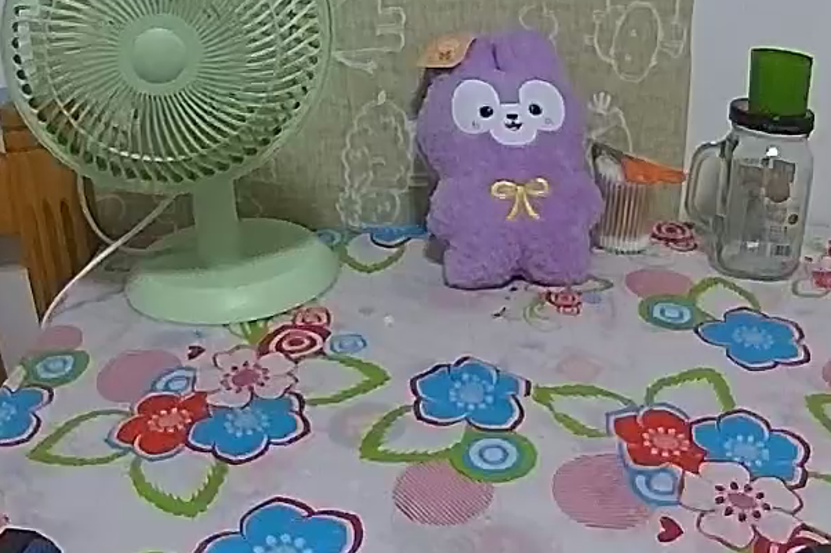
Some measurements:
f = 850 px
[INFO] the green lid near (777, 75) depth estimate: 60.7 cm
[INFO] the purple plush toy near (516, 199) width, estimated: 12.1 cm
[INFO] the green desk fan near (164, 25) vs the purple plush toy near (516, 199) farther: the purple plush toy
